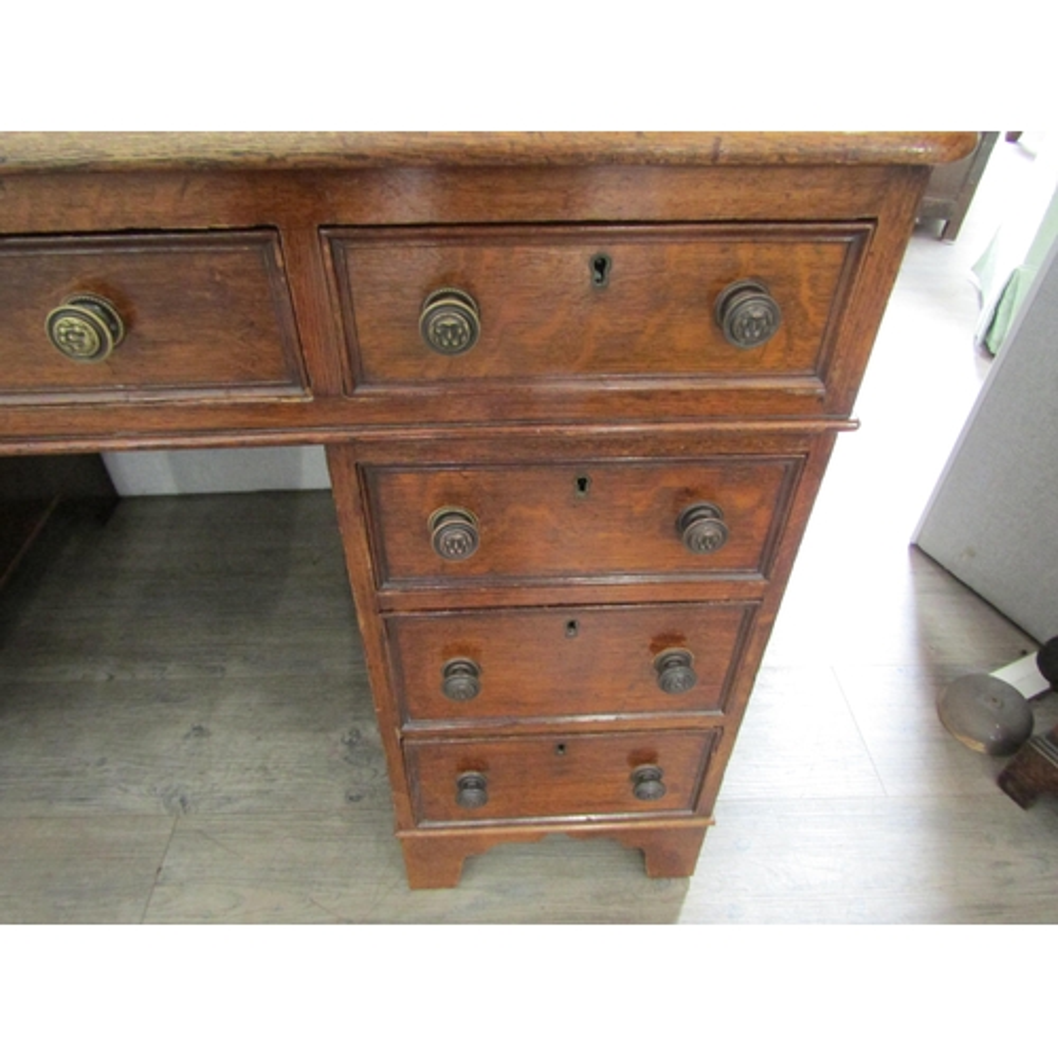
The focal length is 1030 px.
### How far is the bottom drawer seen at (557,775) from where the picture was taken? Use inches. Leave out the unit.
40.0

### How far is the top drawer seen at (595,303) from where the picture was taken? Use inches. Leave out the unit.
26.2

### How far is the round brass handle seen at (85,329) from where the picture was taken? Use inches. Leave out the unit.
25.0

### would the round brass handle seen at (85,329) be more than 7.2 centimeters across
no

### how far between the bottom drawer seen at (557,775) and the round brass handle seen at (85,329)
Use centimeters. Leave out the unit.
61.0

